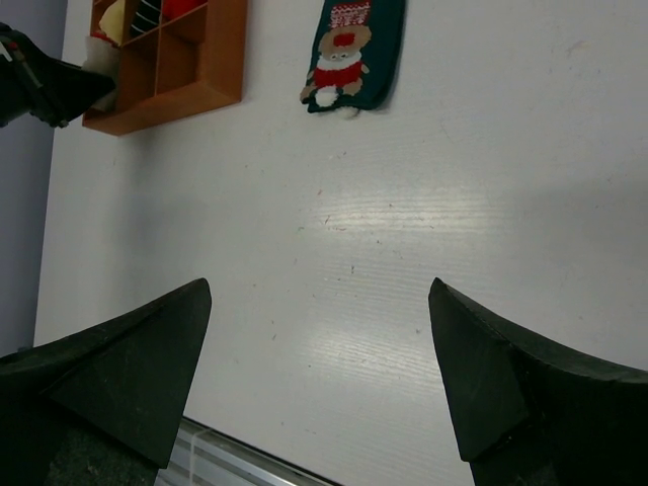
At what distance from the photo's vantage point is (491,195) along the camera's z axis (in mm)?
283

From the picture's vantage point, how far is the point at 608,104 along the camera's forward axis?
248 mm

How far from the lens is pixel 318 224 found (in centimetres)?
36.5

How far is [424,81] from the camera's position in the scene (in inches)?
12.51

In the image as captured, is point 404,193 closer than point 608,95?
No

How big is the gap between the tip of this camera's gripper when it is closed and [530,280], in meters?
0.180

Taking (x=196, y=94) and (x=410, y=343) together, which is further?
(x=196, y=94)

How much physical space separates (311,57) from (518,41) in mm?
181

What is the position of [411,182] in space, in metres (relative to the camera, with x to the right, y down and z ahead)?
(0.063, -0.046, 0.318)

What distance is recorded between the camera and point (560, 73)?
0.264 metres

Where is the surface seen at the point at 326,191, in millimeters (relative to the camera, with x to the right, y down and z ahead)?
(-5, -45, 363)

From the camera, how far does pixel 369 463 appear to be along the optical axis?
32.0cm

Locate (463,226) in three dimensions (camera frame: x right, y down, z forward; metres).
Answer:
(0.096, -0.011, 0.293)

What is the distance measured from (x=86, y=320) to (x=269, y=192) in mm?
398

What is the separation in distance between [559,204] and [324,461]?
0.914 ft

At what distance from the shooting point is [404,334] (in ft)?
1.021

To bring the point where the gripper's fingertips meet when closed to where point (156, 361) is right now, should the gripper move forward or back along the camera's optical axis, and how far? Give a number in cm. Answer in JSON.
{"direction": "back", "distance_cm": 4.5}

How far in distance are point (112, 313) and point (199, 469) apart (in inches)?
10.02

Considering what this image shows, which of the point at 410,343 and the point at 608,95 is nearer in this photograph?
the point at 608,95

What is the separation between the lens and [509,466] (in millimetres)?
81

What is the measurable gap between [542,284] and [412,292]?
0.300ft

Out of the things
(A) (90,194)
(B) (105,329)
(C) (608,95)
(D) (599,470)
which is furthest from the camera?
(A) (90,194)

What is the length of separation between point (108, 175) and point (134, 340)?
0.581 metres

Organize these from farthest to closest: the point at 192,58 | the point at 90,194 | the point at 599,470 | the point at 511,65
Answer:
1. the point at 90,194
2. the point at 192,58
3. the point at 511,65
4. the point at 599,470

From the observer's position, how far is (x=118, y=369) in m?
0.087

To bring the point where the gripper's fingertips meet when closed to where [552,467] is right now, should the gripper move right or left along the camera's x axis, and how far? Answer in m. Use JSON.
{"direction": "right", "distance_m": 0.044}

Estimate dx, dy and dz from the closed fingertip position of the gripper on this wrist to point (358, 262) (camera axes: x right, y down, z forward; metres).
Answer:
(0.028, 0.000, 0.189)
